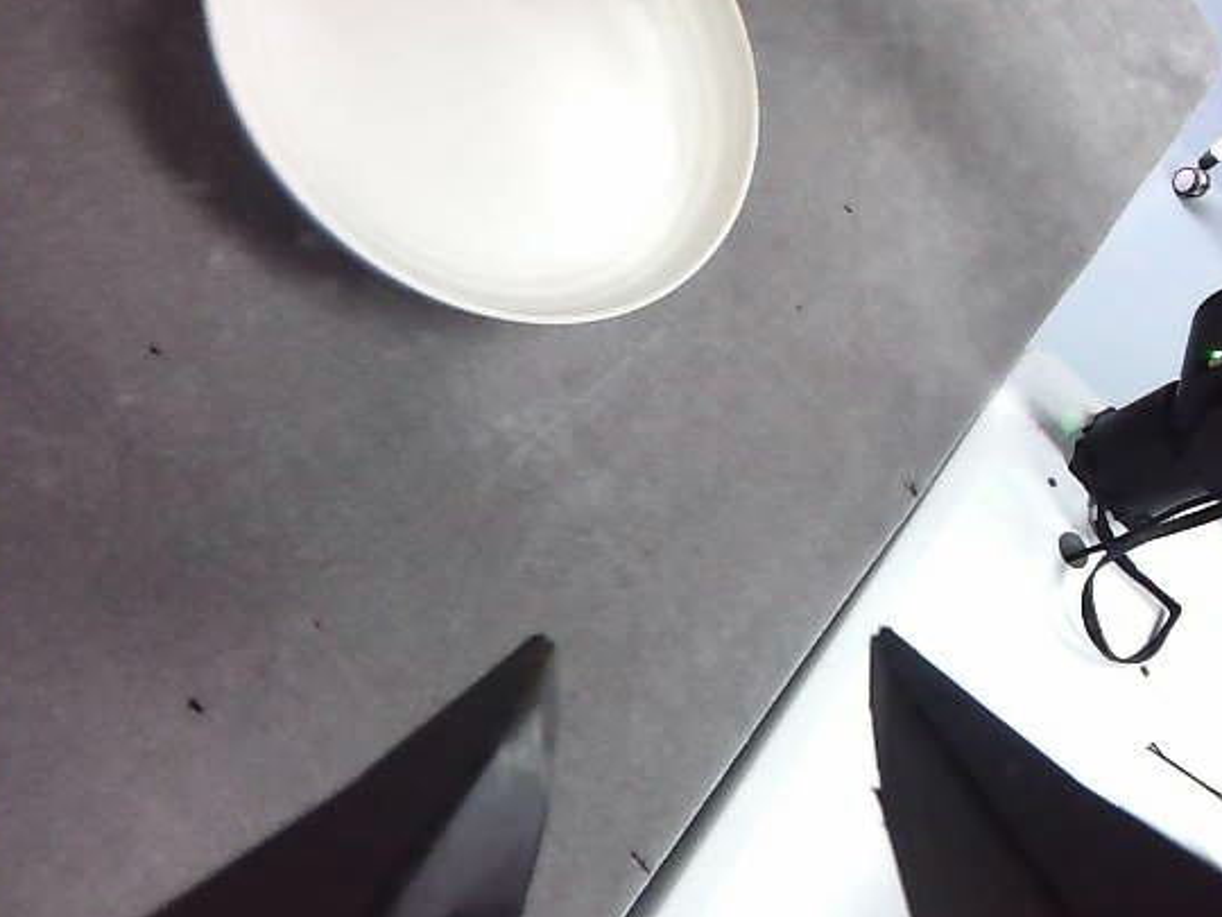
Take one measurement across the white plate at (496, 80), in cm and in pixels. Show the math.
True size ≈ 23.3 cm
Edges: (234, 97), (756, 97)
Size in the image = 756 - 234 = 522 px
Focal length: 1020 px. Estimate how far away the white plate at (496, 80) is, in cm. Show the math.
Distance = focal length * true size / size in the image = 1020 * 23.3 / 522 = 45.5 cm
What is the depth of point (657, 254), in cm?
47.4
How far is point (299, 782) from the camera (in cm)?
32.7
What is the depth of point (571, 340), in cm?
44.2
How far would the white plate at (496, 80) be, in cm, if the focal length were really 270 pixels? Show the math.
Distance = focal length * true size / size in the image = 270 * 23.3 / 522 = 12.1 cm
